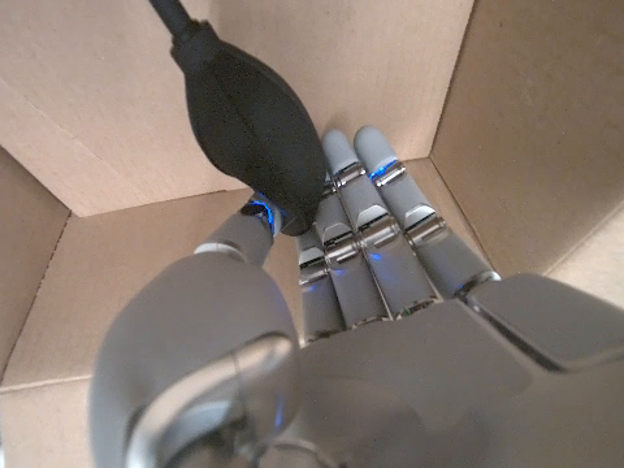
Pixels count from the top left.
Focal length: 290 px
Input: Verify: the point at (319, 128) has smaller depth from the camera than the point at (534, 107).
Output: no
Input: Camera-wise, the point at (77, 200) or the point at (494, 94), which is closer?
Output: the point at (494, 94)
Input: For this image, determine the depth of the point at (580, 81).
Output: 4.9 inches
Input: Estimate the distance from the camera to the point at (200, 204).
Output: 9.1 inches
Input: From the camera, how far is the point at (50, 345)?
Output: 6.8 inches
